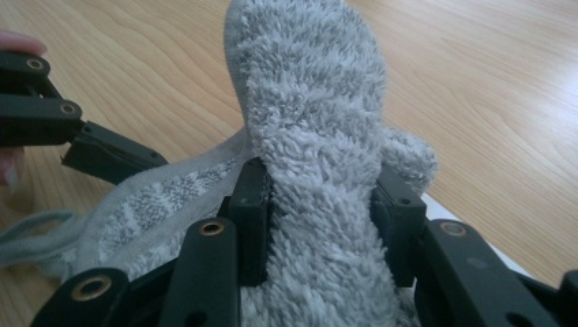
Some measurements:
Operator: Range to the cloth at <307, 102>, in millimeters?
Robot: 89 mm
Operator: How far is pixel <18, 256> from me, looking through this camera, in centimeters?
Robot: 10.0 cm
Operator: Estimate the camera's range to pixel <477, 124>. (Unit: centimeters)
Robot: 18.1 cm
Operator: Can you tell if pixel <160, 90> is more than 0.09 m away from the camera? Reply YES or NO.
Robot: YES
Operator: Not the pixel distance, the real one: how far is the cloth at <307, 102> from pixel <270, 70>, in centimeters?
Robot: 1.6 cm
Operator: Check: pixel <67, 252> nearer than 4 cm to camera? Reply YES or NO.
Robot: NO
